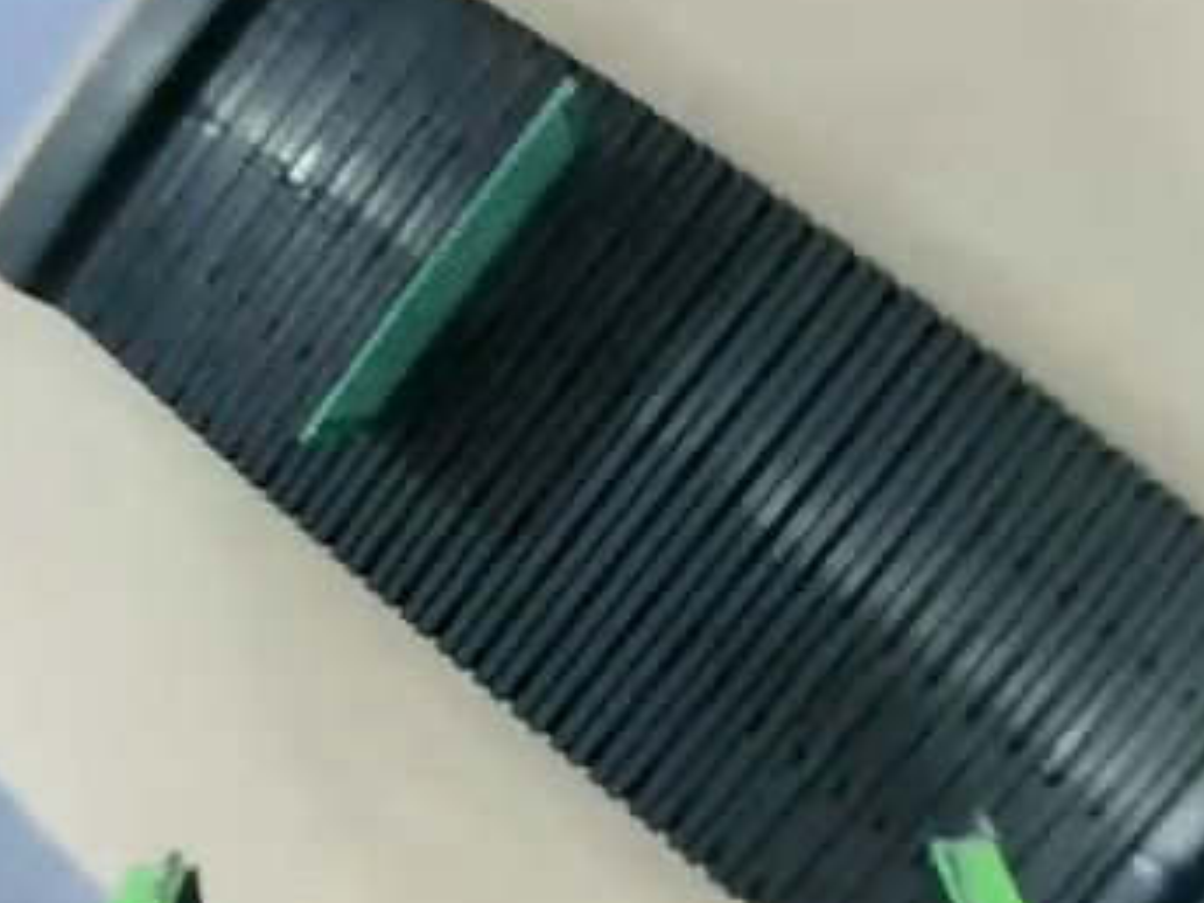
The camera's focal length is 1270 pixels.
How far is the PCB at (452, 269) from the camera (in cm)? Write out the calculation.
Actual size ~ 12.4 cm
Endpoints: (326, 439), (578, 103)
Apparent size = sqrt((578 - 326)**2 + (439 - 103)**2) = 420 px
Distance from the camera = focal length * actual size / apparent size = 1270 * 12.4 / 420 = 37.5 cm
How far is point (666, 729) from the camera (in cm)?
37.6
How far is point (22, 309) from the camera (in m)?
0.46
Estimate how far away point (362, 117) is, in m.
0.41
